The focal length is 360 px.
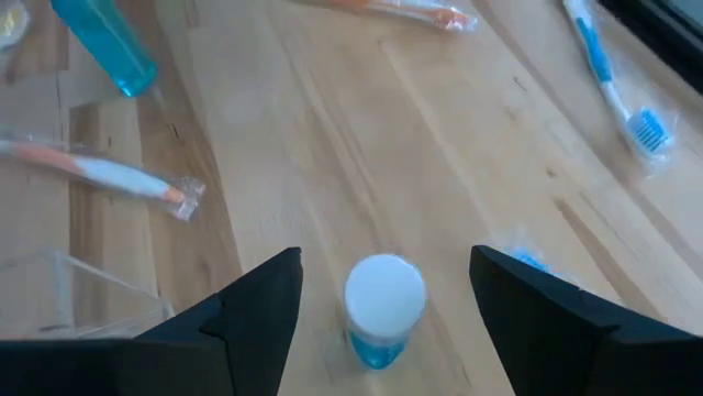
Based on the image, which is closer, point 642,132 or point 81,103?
point 642,132

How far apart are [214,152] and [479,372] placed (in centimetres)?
19.4

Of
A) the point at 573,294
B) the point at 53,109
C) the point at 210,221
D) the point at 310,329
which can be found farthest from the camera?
the point at 53,109

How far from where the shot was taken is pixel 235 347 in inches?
2.38

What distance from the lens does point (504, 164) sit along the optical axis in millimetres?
217

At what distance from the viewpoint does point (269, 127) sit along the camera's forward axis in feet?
0.763

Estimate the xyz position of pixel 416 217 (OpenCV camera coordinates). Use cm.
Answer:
(3.3, 1.1, 20.3)

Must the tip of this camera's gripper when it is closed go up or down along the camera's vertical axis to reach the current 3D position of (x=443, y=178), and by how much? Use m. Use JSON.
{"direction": "up", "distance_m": 0.030}

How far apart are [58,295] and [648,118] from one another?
1.139 feet

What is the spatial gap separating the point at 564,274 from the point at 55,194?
0.972 ft

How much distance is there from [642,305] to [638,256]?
26mm

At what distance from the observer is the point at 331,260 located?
192 millimetres

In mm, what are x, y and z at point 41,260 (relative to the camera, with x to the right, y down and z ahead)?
(-175, 34, 193)

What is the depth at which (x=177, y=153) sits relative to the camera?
8.83 inches

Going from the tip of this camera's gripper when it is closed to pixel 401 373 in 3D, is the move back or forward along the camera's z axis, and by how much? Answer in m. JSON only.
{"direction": "forward", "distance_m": 0.058}

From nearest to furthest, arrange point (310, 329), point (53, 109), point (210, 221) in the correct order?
point (310, 329)
point (210, 221)
point (53, 109)

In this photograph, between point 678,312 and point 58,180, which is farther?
point 58,180

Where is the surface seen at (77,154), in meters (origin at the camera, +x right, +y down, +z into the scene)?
(-0.179, -0.027, 0.222)

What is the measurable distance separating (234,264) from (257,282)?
0.403 feet

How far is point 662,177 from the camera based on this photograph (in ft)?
0.693

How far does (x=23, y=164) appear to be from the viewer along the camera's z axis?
221 mm

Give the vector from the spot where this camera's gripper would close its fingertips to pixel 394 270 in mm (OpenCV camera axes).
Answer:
(-1, 1, -12)

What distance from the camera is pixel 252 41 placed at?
0.270 metres

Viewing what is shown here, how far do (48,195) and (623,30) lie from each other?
1.353 ft

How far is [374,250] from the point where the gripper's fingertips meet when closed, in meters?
0.086

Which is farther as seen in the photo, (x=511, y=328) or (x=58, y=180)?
(x=58, y=180)

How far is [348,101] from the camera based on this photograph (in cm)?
24.1
